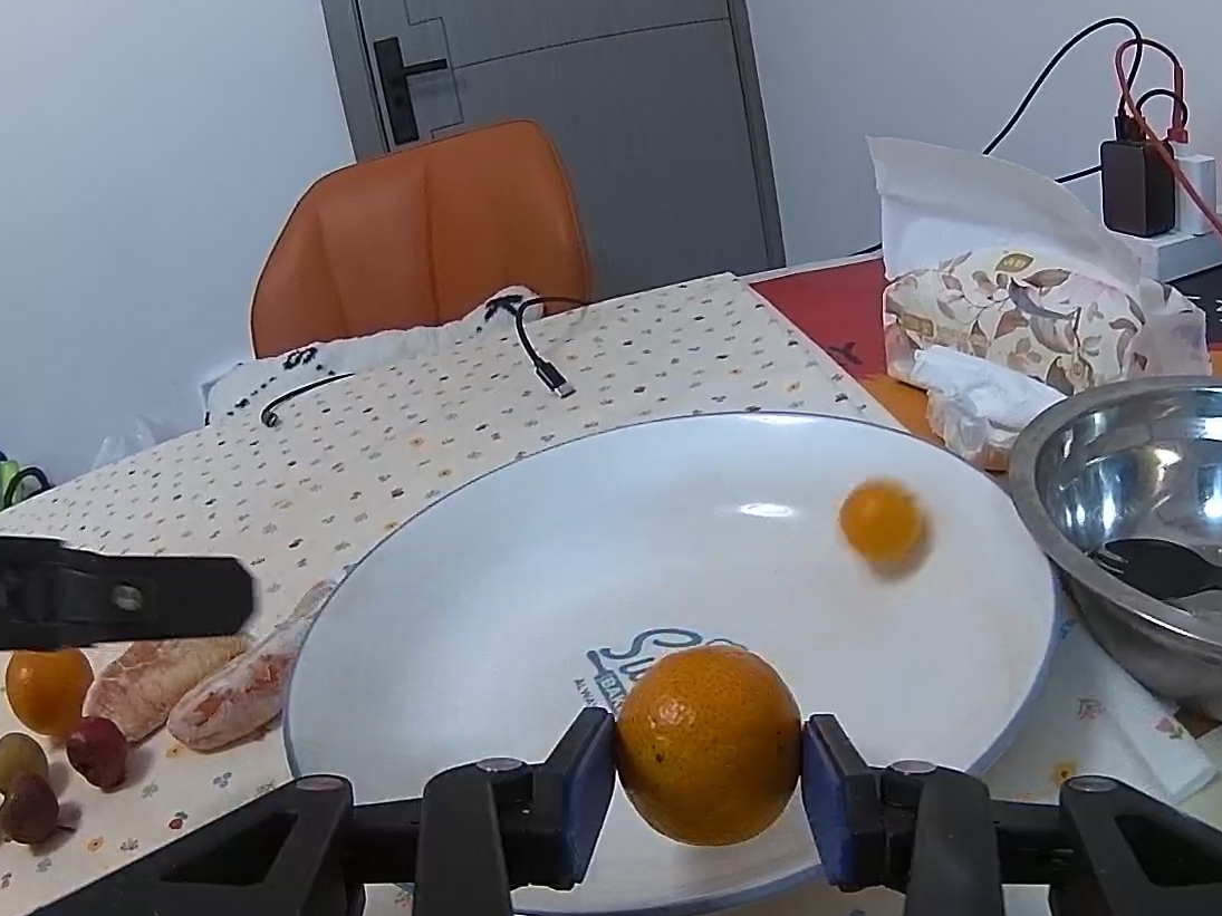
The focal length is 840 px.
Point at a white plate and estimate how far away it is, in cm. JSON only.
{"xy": [465, 576], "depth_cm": 27.0}
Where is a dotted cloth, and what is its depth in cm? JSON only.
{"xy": [421, 420], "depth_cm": 47.4}
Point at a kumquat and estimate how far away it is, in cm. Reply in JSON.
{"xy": [881, 522], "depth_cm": 24.4}
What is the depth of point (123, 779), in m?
0.23
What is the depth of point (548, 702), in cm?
23.3
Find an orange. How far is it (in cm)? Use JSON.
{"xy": [708, 745], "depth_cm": 12.5}
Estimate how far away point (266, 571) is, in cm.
34.3
